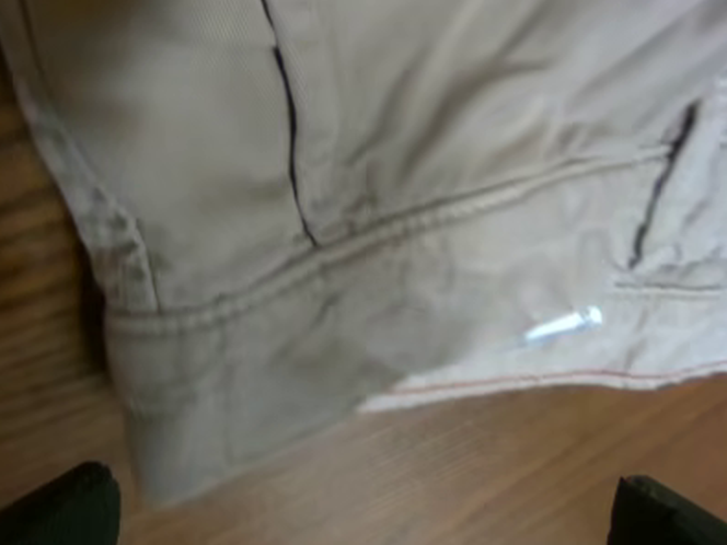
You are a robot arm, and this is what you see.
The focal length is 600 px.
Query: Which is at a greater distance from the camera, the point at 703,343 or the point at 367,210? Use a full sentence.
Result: Ranking the point at 703,343 and the point at 367,210 by depth, the farther comes out as the point at 703,343.
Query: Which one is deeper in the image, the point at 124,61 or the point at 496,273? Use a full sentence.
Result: Measured from the camera, the farther of the point at 496,273 and the point at 124,61 is the point at 496,273.
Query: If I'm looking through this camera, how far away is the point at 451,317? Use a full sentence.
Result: From the viewpoint of this photo, the point at 451,317 is 13.2 cm away.
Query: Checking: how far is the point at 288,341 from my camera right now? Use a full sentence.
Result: The estimated depth of the point at 288,341 from the camera is 11.7 cm.
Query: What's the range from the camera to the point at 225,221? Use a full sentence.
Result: The distance from the camera to the point at 225,221 is 10.2 cm.
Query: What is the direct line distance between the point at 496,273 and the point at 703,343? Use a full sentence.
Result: The segment joining the point at 496,273 and the point at 703,343 has a length of 11.4 cm.
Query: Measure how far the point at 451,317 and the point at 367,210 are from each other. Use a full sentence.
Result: In the real scene, the point at 451,317 and the point at 367,210 are separated by 3.3 cm, point to point.
